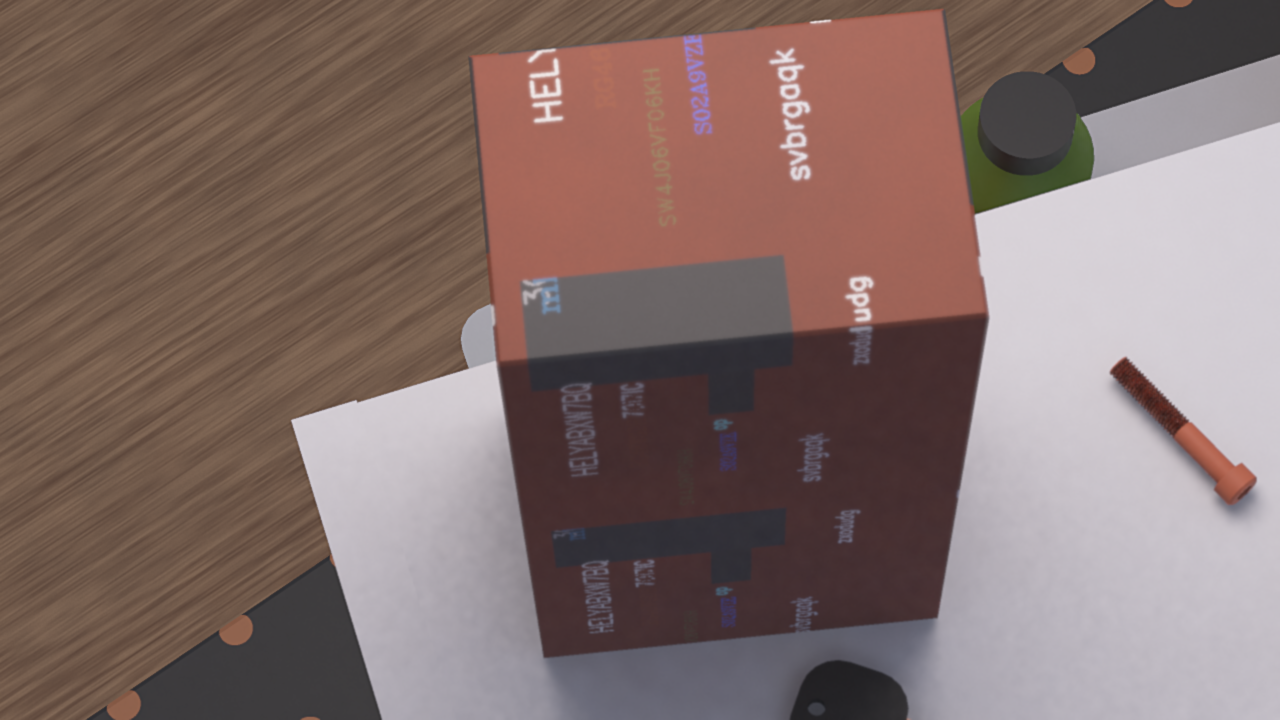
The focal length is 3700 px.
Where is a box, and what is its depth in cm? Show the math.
Pixel: (732, 325)
Edge pixels: (496, 358), (987, 309)
Size in the image = √((987 - 496)² + (358 - 309)²) = 493 px
Real size ≈ 9.1 cm
Depth = focal length × real size / size in the image = 3700 × 9.1 / 493 = 68.3 cm
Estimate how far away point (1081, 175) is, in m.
1.17
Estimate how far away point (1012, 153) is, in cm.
114.5
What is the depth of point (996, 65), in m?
2.06
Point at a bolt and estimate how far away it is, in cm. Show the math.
Pixel: (1186, 434)
Edge pixels: (1115, 364), (1245, 494)
Size in the image = √((1245 - 1115)² + (494 - 364)²) = 184 px
Real size ≈ 4.3 cm
Depth = focal length × real size / size in the image = 3700 × 4.3 / 184 = 86.5 cm
